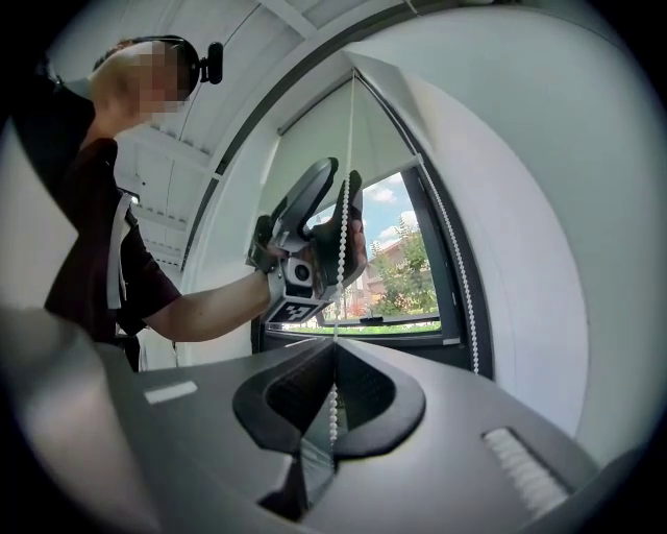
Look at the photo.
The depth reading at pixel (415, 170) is 36.1 cm.
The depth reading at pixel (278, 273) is 16.8 cm.
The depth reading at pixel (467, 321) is 22.6 cm.
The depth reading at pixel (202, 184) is 137.5 cm.
